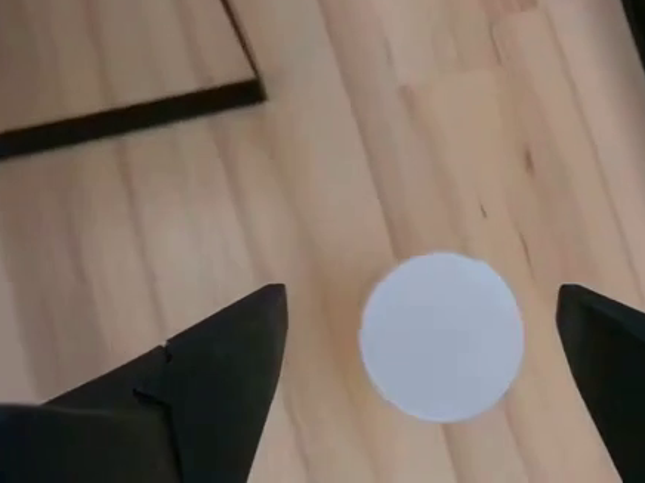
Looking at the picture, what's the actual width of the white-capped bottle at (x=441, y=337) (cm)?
4.6 centimetres
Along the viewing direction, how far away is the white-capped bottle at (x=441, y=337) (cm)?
13.2 centimetres
